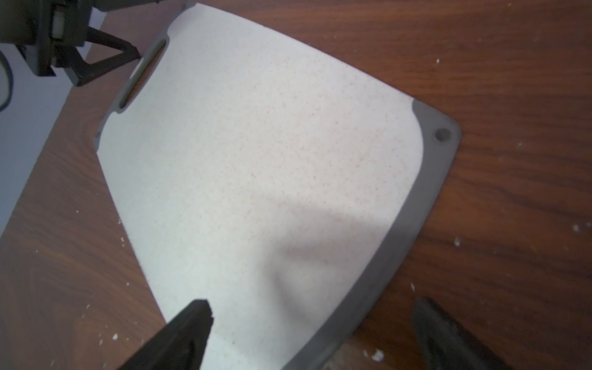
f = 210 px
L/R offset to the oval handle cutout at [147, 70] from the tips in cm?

left: 21.0

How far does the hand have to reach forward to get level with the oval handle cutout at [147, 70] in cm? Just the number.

24.3

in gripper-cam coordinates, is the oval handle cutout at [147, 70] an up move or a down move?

up

